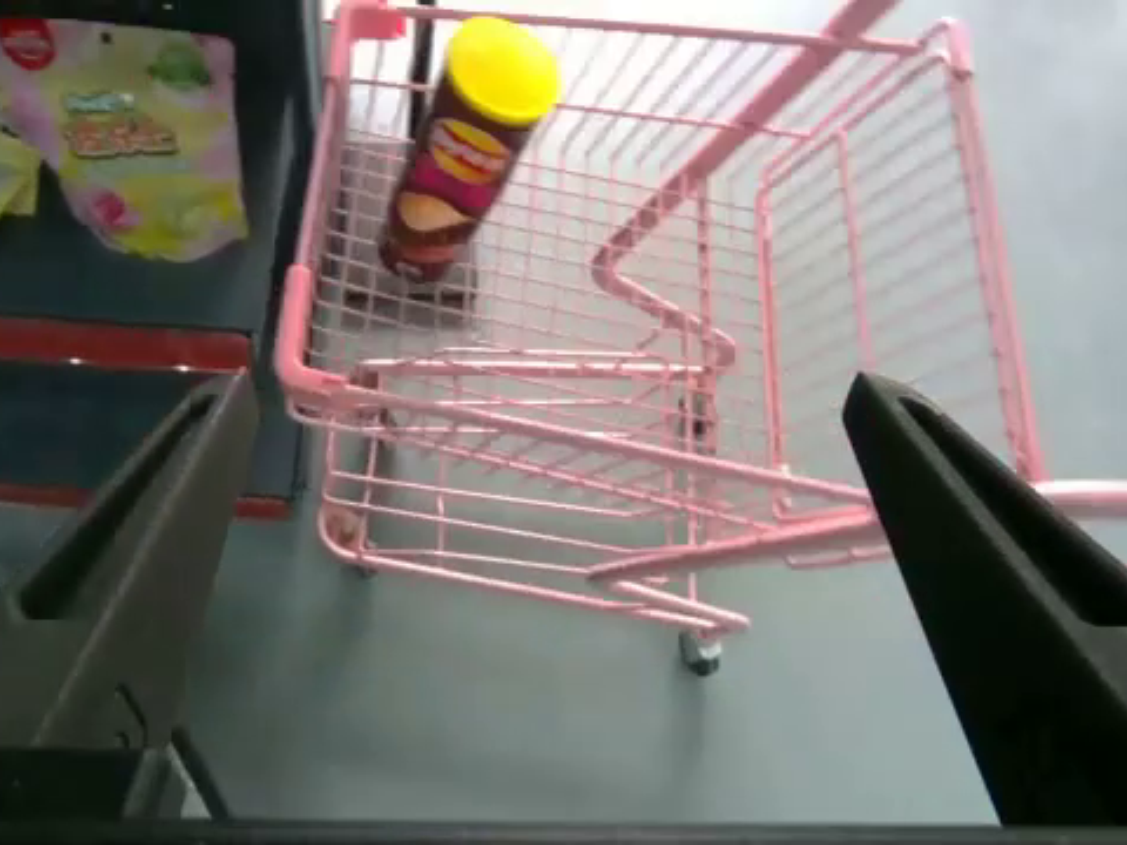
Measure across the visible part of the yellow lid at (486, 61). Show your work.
True span ≈ 6.6 cm
Opposite edges: (449, 43), (554, 96)
Span in the image = √((554 − 449)² + (96 − 43)²) = 118 px
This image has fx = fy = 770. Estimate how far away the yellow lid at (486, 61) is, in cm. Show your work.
Distance = focal length × true span / span in the image = 770 × 6.6 / 118 = 43.1 cm
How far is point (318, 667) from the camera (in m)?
1.079
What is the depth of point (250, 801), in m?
1.022
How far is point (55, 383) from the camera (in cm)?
102.3
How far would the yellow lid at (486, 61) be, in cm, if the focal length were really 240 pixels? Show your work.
Distance = focal length × true span / span in the image = 240 × 6.6 / 118 = 13.4 cm
